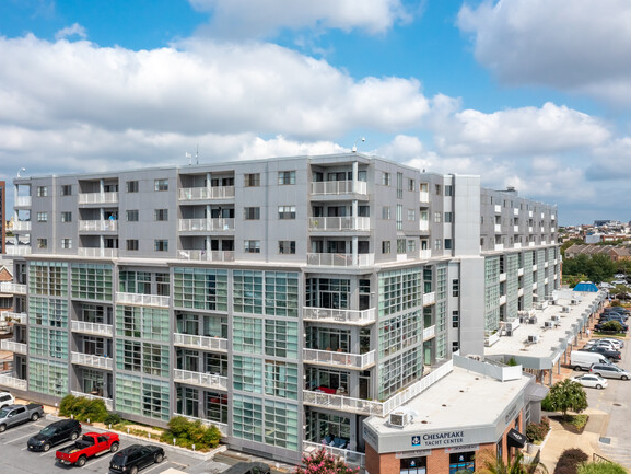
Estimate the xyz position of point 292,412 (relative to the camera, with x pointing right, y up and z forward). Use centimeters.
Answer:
(-159, -1211, 3516)

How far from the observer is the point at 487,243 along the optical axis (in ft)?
210

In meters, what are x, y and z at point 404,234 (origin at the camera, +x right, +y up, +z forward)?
(7.29, 0.18, 42.07)

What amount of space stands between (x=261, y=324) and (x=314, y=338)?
3.92 meters

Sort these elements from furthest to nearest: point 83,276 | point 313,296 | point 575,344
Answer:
point 575,344 > point 83,276 > point 313,296

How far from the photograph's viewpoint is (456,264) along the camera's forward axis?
2023 inches

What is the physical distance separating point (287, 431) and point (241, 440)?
13.1ft

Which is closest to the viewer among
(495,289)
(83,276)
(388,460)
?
(388,460)

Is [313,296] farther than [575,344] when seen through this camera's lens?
No

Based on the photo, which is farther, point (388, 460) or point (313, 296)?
point (313, 296)

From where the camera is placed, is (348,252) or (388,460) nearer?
(388,460)

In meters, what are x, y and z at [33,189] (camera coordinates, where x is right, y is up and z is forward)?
(-27.55, 4.59, 49.10)

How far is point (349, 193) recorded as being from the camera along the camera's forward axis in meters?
35.4

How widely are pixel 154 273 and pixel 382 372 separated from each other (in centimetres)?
2033

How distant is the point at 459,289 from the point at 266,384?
24065mm

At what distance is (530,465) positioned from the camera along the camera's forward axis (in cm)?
2836

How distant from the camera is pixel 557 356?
2095 inches

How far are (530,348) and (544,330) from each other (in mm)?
12886

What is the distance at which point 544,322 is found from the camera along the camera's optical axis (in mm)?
70219

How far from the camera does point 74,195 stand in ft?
154

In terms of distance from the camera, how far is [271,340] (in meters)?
36.3

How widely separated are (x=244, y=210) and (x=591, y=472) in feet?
88.5

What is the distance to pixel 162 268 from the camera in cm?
4203
